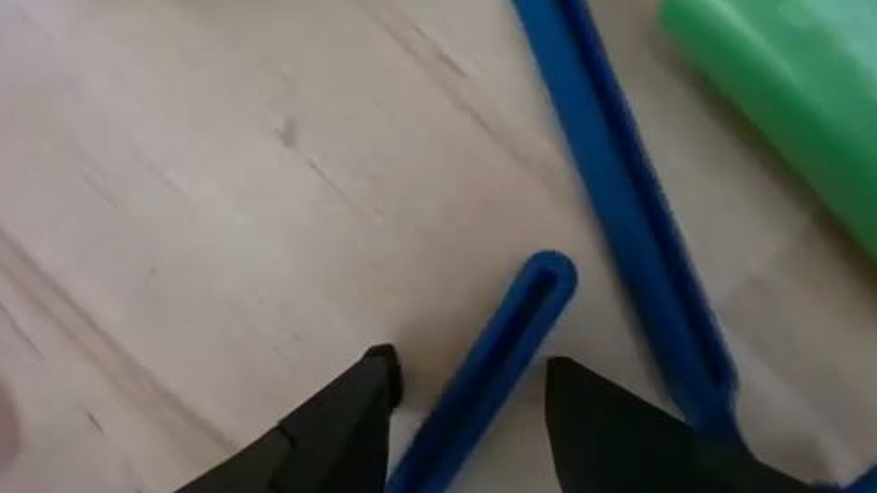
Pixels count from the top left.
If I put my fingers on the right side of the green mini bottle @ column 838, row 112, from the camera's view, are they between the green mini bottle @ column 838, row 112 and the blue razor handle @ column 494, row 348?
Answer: no
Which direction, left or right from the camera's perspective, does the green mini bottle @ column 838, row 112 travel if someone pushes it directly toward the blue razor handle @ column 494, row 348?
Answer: left
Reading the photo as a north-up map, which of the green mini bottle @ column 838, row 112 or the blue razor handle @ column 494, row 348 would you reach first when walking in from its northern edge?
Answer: the green mini bottle
